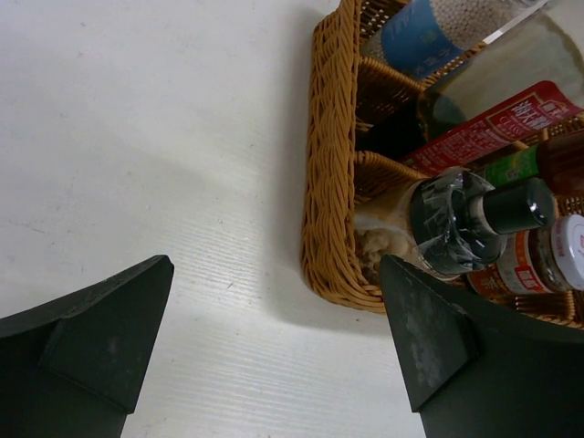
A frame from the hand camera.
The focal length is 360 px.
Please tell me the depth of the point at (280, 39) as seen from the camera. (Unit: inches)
12.6 in
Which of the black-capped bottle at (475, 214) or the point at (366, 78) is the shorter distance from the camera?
The black-capped bottle at (475, 214)
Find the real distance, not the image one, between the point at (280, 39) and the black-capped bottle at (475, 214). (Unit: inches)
9.3 in
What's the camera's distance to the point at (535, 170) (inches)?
12.1 in
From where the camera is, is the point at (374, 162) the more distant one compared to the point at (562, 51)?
Yes
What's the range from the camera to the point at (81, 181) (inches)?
8.5 in
